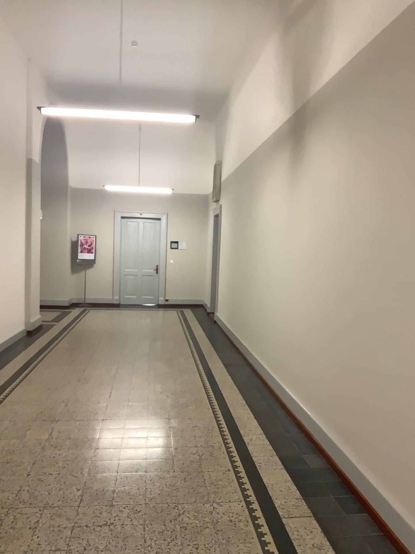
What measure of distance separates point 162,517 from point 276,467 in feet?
3.25

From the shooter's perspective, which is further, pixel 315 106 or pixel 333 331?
pixel 315 106

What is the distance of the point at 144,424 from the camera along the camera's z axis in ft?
13.3

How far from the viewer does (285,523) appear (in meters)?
2.66

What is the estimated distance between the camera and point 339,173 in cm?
354

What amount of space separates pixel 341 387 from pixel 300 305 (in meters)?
1.14

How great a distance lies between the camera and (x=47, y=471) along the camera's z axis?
10.3ft

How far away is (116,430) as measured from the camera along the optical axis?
3.88 metres

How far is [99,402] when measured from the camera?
14.9ft

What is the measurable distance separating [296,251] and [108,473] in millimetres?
2627

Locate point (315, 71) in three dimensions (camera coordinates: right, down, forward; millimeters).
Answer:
(972, -1777, 4117)

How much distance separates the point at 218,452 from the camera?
3.55m

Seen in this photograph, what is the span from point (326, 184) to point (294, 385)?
1.96 meters

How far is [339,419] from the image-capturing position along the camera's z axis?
11.1ft

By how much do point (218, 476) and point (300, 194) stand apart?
2.64m

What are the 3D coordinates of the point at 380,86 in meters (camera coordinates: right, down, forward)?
(1.10, -1.16, 2.92)

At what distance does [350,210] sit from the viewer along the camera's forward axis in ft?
10.9

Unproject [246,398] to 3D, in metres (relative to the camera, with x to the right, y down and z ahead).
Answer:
(0.42, 1.35, 4.91)

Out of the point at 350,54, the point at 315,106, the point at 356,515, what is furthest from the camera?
the point at 315,106

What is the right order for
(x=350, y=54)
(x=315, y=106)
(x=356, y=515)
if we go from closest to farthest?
(x=356, y=515)
(x=350, y=54)
(x=315, y=106)

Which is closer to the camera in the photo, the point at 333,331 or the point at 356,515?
the point at 356,515

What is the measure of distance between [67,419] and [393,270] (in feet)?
9.83
